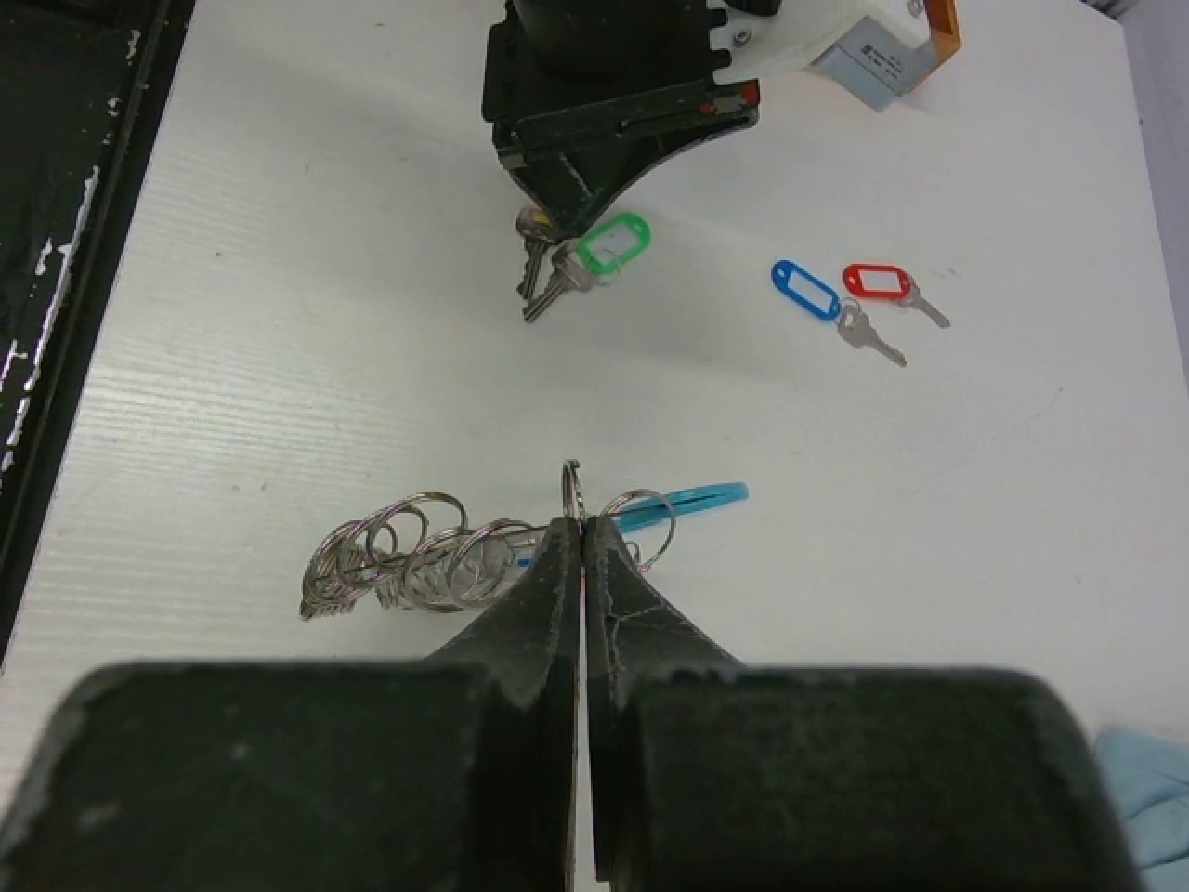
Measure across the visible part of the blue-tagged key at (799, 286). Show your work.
Actual span ≈ 4.9 cm
Endpoints: (771, 267), (839, 313)
Span in the image = √((839 - 771)² + (313 - 267)²) = 82 px
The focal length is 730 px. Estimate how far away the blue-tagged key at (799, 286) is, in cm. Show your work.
Distance from the camera = focal length · actual span / span in the image = 730 · 4.9 / 82 = 43.6 cm
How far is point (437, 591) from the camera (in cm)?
29.6
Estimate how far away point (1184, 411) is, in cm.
54.1
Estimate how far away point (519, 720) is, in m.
0.042
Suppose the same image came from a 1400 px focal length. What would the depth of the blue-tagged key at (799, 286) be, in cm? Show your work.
Distance from the camera = focal length · actual span / span in the image = 1400 · 4.9 / 82 = 83.7 cm
